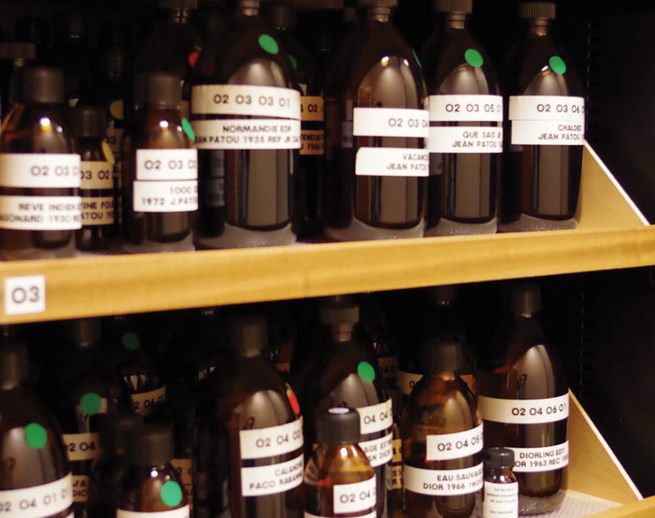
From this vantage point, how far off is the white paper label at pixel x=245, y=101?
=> 38.1 inches from the camera.
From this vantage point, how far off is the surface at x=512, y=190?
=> 46.0 inches from the camera.
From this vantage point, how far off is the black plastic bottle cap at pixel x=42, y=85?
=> 35.2 inches from the camera.
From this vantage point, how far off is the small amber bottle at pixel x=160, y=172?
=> 36.6 inches from the camera.
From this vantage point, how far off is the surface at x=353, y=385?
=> 42.0 inches from the camera.
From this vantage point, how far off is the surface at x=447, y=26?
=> 44.4 inches from the camera.
